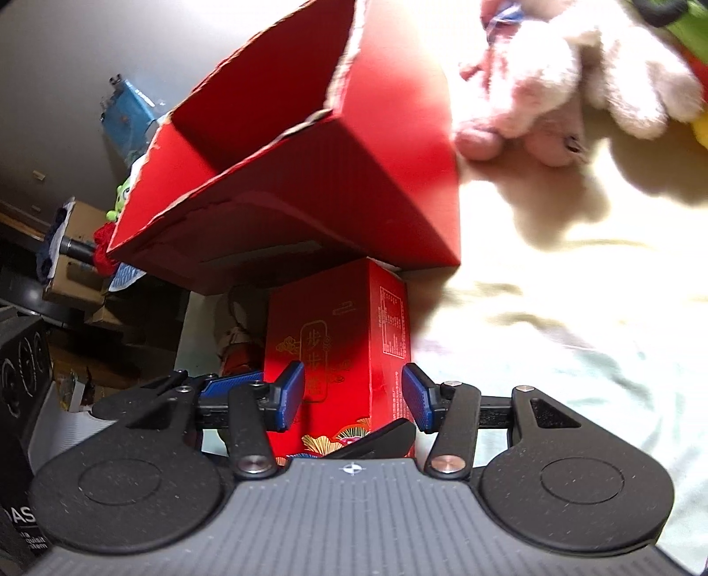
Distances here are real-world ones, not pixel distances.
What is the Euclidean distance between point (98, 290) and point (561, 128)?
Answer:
128.3 cm.
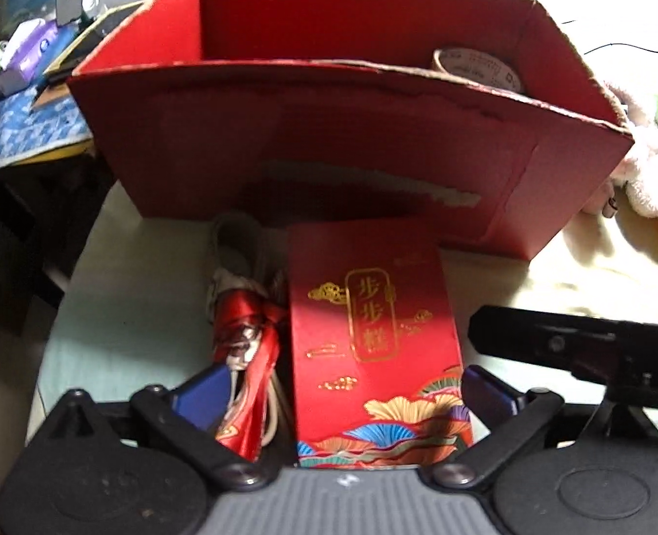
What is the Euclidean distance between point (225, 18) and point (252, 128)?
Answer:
19.3 cm.
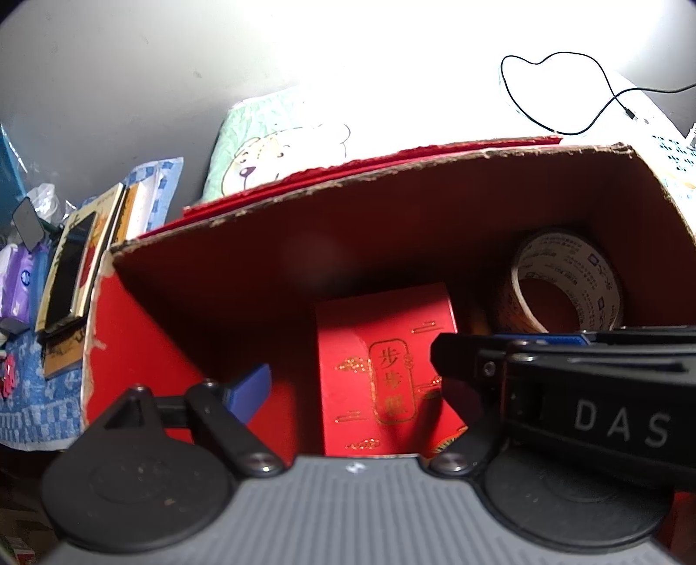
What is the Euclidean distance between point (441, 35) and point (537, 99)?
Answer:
16.3 cm.
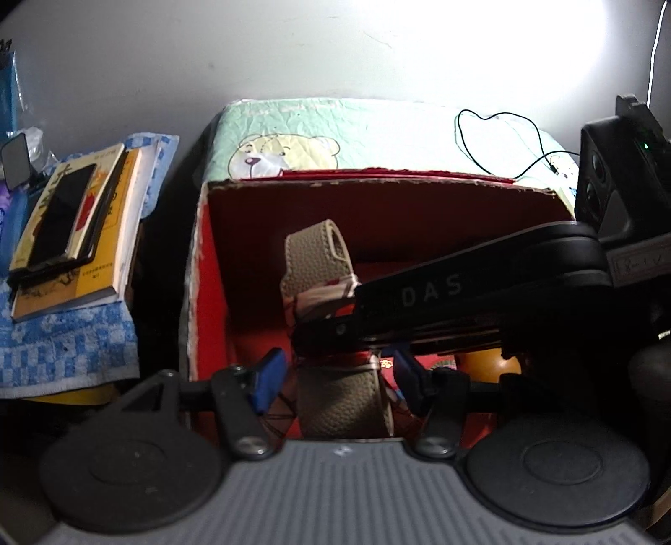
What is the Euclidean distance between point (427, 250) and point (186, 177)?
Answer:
50.8 cm.
